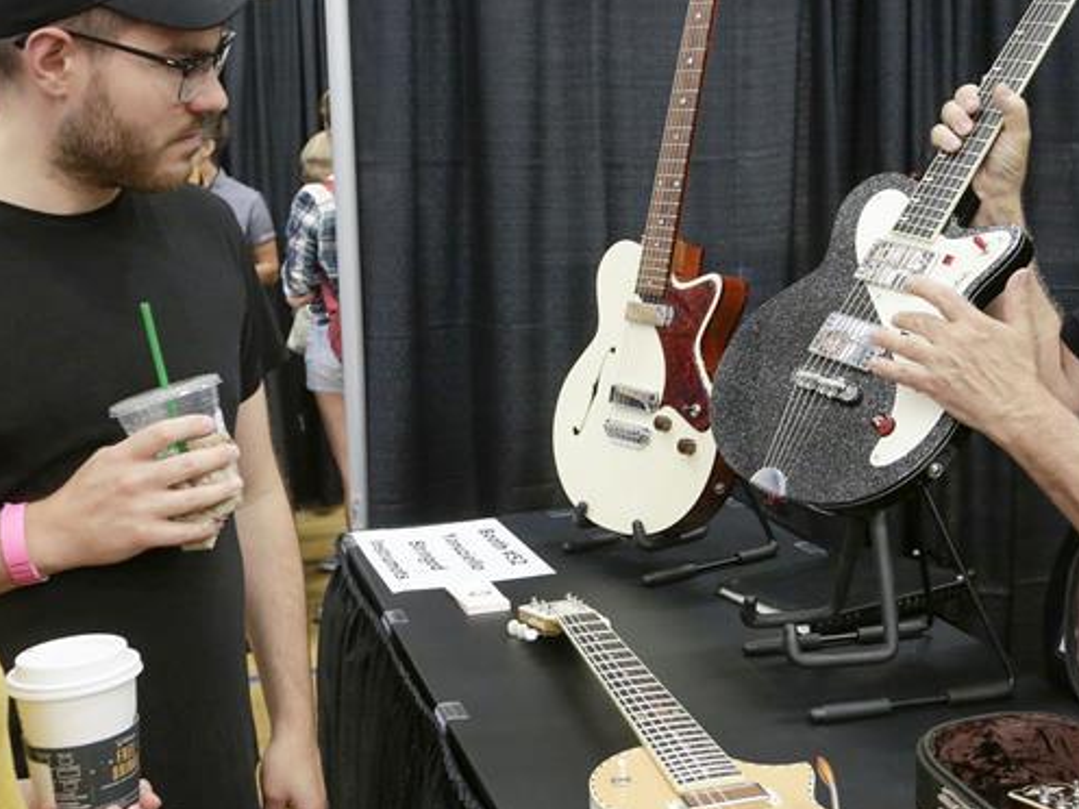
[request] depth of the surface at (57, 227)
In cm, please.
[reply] 118.9cm
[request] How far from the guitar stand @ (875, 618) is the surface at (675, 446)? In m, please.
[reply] 0.304m
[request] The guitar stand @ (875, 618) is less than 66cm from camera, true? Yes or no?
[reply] no
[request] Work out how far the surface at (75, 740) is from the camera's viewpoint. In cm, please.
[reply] 95.0cm
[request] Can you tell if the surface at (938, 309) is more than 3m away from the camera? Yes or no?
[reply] no
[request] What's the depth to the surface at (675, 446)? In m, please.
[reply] 1.644m
